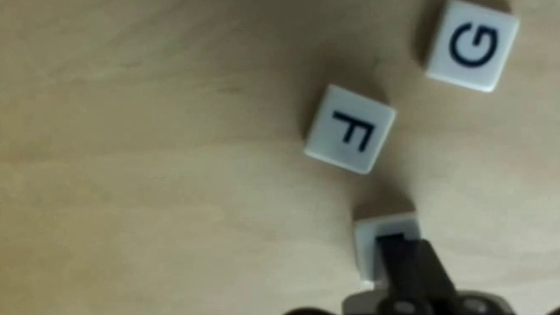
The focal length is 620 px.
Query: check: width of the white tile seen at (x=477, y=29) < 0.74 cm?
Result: No
